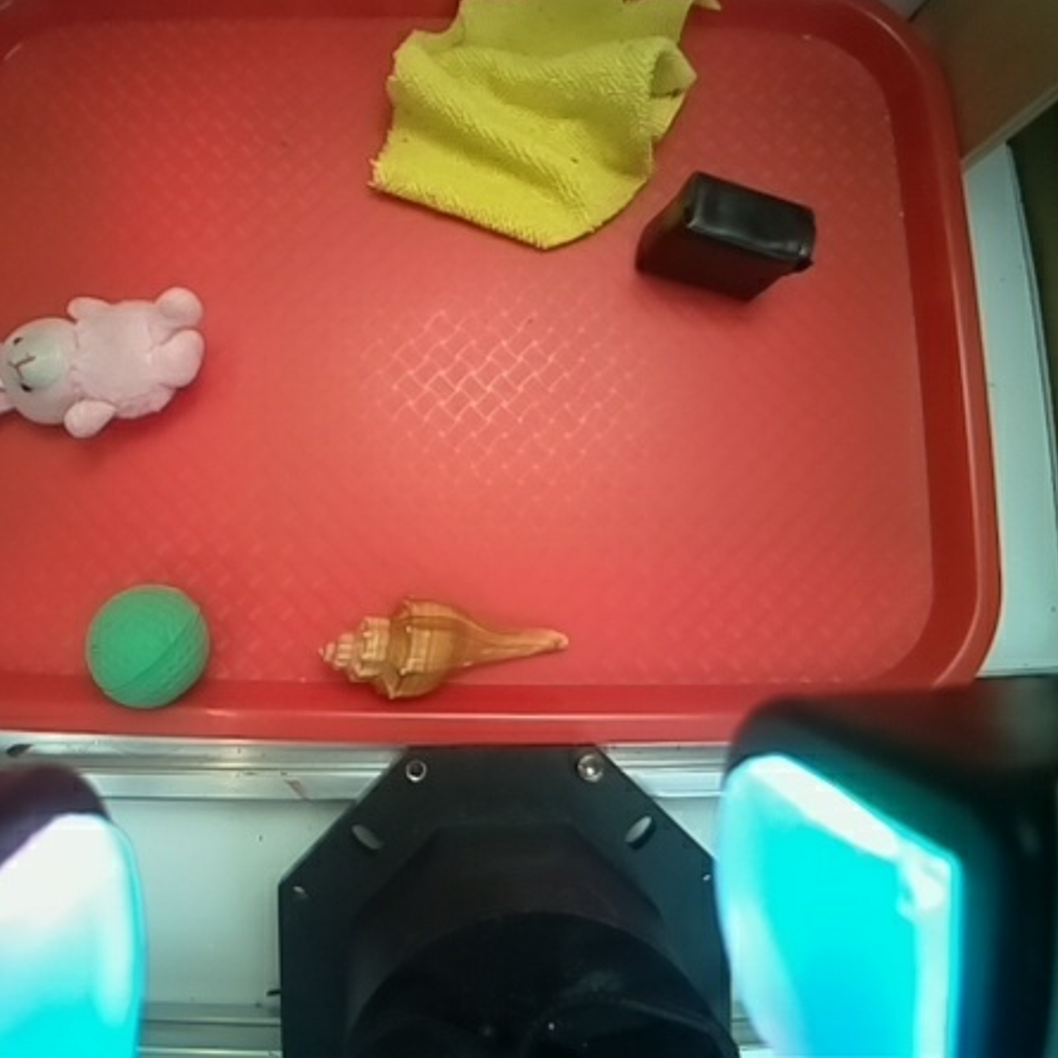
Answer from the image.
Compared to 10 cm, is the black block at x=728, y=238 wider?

Nope

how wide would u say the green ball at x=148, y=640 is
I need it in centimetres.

4 cm

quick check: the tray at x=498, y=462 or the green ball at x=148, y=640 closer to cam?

The green ball

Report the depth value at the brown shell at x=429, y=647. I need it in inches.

10 in

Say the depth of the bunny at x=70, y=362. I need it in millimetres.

260 mm

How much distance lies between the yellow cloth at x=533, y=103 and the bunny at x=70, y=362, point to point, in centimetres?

19 cm

